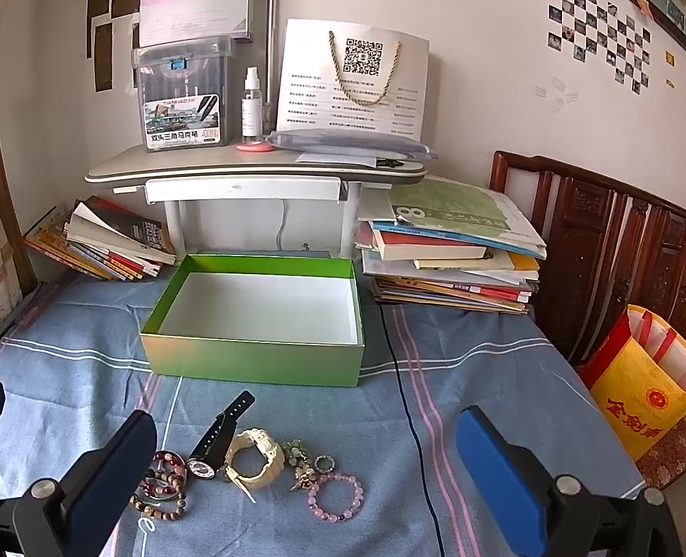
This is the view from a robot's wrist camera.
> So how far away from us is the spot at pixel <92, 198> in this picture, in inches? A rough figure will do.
24 inches
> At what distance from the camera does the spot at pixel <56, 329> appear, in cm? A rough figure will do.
46 centimeters
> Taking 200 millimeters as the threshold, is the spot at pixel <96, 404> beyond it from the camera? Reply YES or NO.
YES
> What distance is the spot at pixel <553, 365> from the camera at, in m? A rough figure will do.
0.51 meters
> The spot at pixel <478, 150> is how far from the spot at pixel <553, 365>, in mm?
469 millimeters
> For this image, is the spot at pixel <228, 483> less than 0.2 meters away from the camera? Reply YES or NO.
NO
